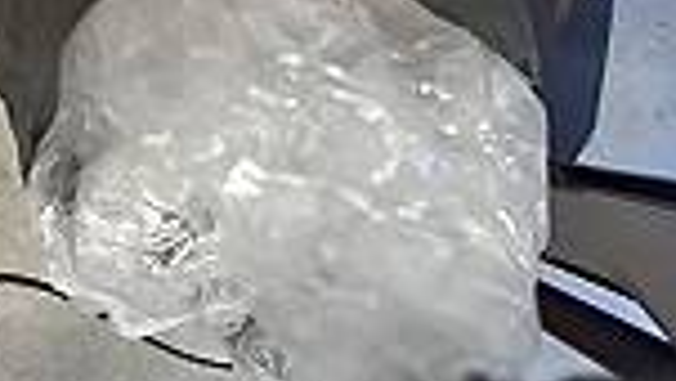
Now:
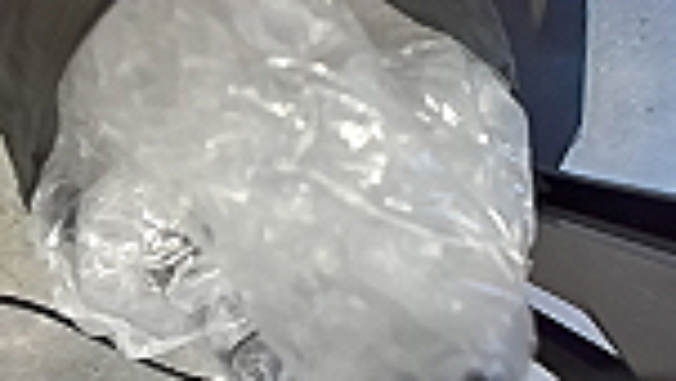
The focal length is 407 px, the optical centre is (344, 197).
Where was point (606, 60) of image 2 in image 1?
[620, 61]
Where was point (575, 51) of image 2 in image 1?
[596, 51]
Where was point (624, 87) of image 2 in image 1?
[635, 89]
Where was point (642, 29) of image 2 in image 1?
[660, 31]
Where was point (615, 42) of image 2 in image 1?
[632, 43]
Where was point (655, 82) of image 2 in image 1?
[667, 87]
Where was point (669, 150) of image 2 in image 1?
[674, 155]
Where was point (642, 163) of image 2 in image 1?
[646, 167]
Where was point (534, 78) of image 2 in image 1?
[554, 76]
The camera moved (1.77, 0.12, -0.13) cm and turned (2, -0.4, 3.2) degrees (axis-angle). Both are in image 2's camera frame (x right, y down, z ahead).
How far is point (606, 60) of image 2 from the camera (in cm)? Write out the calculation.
In image 1: (620, 61)
Lens distortion: small
With the camera's turn undone = (620, 61) rotated by (-2, 0.4, -3.2) degrees = (613, 61)
Disparity in x = 613 - 606 = 7 px, too small to triangulate
Depth by eye ≈ 102.3 cm
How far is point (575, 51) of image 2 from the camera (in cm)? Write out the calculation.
In image 1: (596, 51)
Lens distortion: small
With the camera's turn undone = (596, 51) rotated by (-2, 0.4, -3.2) degrees = (589, 53)
Disparity in x = 589 - 575 = 14 px
Pixels from centre = 589 - 344 = 245 px
Depth = (focal length * move right - pixels from centre * move ahead) / disparity = (407 * 1.77 - 245 * (-0.13)) / 14 = (720.39 - (-31.85)) / 14 = 752.24 / 14 = 53.7 cm
